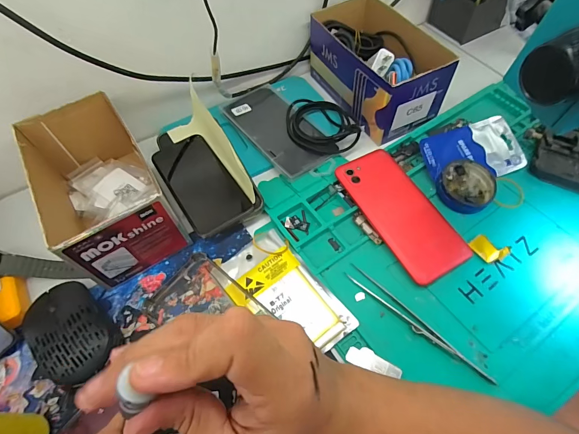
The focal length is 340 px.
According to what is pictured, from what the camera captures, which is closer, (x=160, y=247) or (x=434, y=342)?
(x=434, y=342)

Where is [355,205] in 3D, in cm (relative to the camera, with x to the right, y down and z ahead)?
(7.5, -1.3, 38.1)

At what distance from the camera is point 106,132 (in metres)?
0.424

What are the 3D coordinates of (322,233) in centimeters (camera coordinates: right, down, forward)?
(3.7, 1.8, 37.3)

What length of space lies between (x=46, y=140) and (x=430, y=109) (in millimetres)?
459

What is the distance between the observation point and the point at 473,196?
0.371 metres

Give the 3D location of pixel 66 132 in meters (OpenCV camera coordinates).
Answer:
(-0.254, -0.096, 0.392)

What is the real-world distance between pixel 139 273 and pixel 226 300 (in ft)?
0.321

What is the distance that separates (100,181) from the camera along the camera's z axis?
40.3cm

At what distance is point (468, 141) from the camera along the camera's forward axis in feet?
1.371

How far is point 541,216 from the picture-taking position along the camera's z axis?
37.6 centimetres

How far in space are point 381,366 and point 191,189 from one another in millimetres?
421

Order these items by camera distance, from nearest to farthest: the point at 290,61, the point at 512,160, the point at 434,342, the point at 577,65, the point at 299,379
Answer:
the point at 299,379 < the point at 577,65 < the point at 434,342 < the point at 512,160 < the point at 290,61

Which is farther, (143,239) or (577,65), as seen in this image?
(143,239)

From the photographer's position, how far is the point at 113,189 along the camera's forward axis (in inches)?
15.50

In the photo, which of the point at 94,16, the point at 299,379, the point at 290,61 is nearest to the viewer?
the point at 299,379

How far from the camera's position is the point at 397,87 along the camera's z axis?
1.218 feet

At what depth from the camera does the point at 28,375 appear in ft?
1.023

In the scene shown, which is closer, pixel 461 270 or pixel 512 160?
pixel 461 270

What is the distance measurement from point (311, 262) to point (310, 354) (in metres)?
0.189

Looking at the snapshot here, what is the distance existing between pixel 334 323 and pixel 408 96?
269 millimetres

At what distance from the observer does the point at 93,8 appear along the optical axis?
33.6 centimetres

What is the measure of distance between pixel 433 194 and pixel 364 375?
24.8 cm
